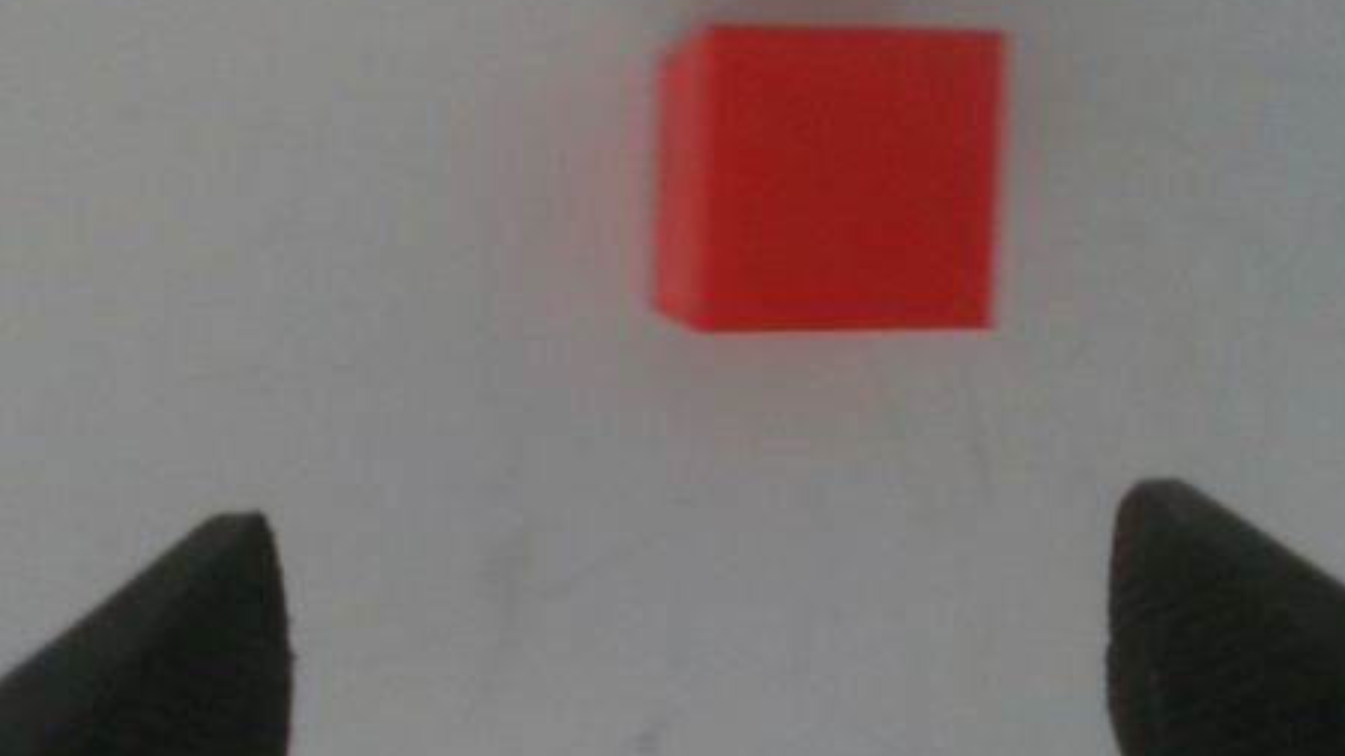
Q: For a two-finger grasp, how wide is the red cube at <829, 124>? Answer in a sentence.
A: In reality, the red cube at <829, 124> is 0.060 m wide.
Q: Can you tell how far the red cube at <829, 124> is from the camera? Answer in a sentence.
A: In this image, the depth of the red cube at <829, 124> is roughly 0.227 m.
